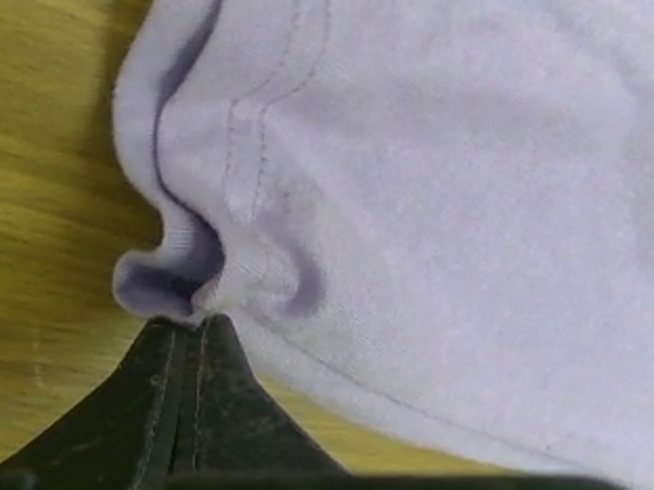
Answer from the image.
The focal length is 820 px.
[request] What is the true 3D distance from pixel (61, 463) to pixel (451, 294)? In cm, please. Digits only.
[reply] 12.2
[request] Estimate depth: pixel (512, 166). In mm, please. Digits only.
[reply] 181
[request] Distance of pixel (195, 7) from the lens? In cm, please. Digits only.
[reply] 14.1
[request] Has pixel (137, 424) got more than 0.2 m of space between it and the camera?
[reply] nope
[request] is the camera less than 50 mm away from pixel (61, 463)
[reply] nope
